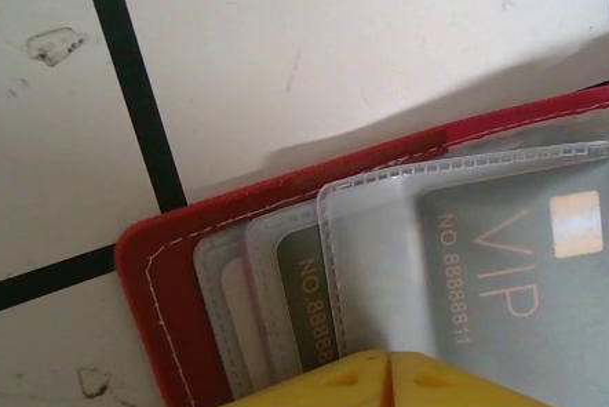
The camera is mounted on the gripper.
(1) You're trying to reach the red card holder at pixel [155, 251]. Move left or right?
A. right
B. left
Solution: B. left
